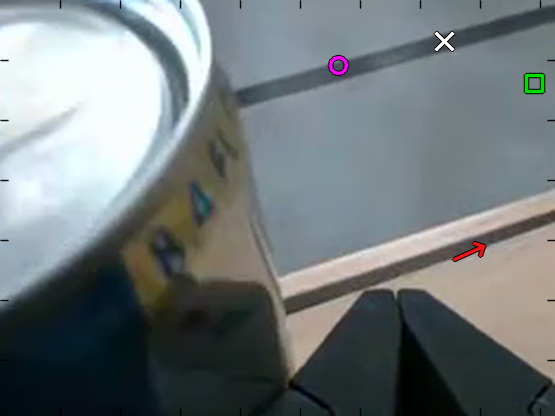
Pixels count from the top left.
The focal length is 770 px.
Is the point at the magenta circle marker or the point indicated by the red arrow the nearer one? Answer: point indicated by the red arrow
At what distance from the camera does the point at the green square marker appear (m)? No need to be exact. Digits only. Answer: 1.7
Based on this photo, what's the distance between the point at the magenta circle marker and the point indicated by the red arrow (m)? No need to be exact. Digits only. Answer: 1.7
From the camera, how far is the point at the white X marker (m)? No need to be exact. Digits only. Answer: 1.9
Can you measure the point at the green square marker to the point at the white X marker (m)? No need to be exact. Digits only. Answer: 0.3
